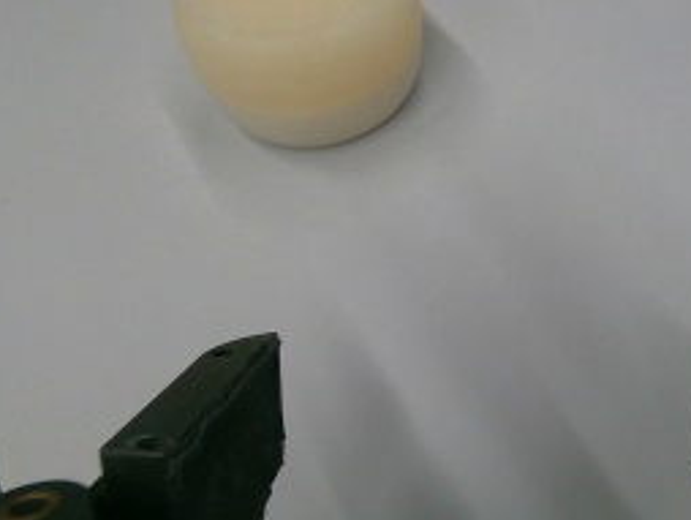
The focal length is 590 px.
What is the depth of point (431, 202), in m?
0.16
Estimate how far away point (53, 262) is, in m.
0.16
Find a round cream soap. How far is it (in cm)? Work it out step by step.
Position in the image: (306, 61)
Edges: (197, 72), (414, 72)
Apparent size = 414 - 197 = 217 px
Physical size: about 5.6 cm
Depth = focal length * physical size / apparent size = 590 * 5.6 / 217 = 15.2 cm
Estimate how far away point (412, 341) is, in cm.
14.2
